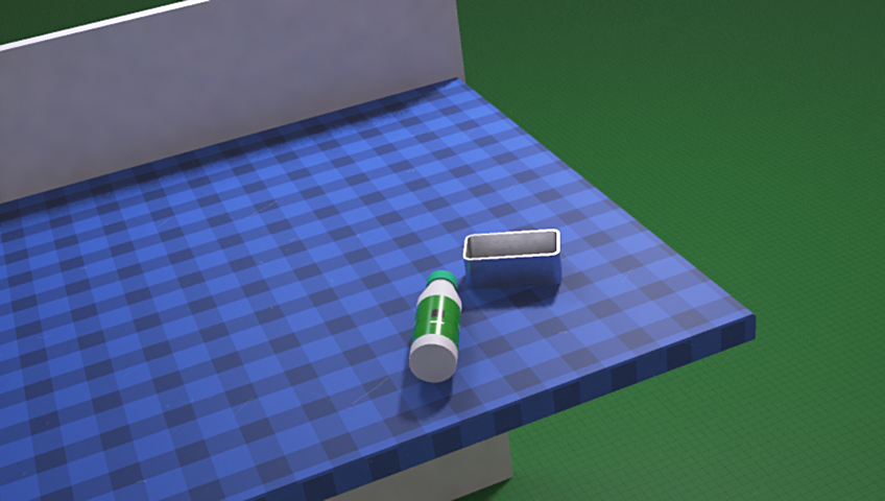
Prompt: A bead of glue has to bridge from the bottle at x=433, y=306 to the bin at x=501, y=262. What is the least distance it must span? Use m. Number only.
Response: 0.022

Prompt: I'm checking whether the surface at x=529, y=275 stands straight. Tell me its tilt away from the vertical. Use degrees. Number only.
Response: 0

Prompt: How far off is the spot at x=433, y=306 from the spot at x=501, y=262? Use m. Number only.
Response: 0.108

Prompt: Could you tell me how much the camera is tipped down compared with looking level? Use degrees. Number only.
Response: 31

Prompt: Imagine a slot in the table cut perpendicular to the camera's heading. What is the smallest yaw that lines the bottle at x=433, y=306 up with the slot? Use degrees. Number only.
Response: 86

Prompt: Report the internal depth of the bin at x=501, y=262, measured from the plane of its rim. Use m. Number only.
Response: 0.033

